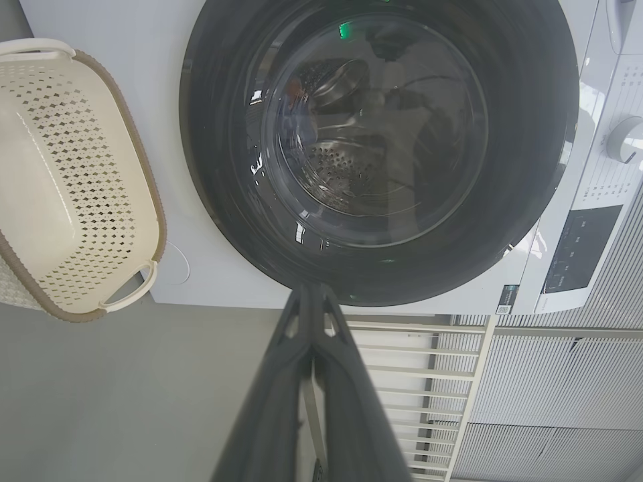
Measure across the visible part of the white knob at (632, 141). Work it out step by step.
Physical size ≈ 4.9 cm
Opposite edges: (624, 162), (642, 118)
Apparent size = √((642 − 624)² + (162 − 118)²) = 48 px
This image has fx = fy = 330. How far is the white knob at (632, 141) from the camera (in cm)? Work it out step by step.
Depth = focal length × physical size / apparent size = 330 × 4.9 / 48 = 33.7 cm
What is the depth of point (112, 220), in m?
0.491
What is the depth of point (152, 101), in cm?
42.5
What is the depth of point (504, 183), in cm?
38.9
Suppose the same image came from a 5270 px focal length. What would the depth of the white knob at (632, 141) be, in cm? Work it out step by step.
Depth = focal length × physical size / apparent size = 5270 × 4.9 / 48 = 538.0 cm
